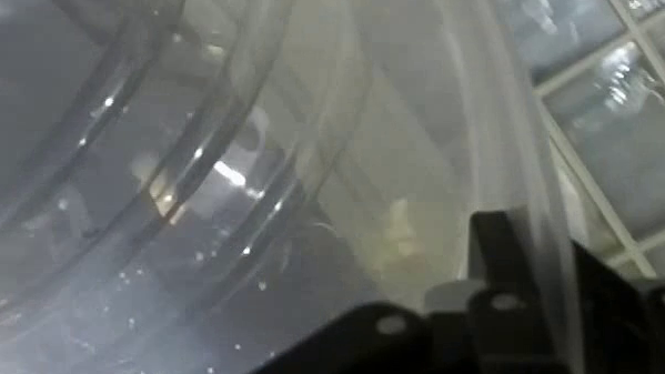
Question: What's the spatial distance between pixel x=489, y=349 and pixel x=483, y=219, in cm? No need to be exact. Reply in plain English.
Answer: Approximately 6 cm.

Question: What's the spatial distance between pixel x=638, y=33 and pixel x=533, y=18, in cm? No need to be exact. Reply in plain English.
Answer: Approximately 16 cm.

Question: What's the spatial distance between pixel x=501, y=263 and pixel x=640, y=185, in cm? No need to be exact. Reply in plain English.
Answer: Approximately 122 cm.

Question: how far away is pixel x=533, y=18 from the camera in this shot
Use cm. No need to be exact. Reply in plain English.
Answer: Approximately 123 cm.

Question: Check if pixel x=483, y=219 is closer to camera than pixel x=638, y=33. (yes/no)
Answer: yes

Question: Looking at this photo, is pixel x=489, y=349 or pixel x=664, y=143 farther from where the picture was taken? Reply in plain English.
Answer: Pixel x=664, y=143 is deeper.

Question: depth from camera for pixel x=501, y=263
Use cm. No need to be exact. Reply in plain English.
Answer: It's roughly 14 cm from the lens.

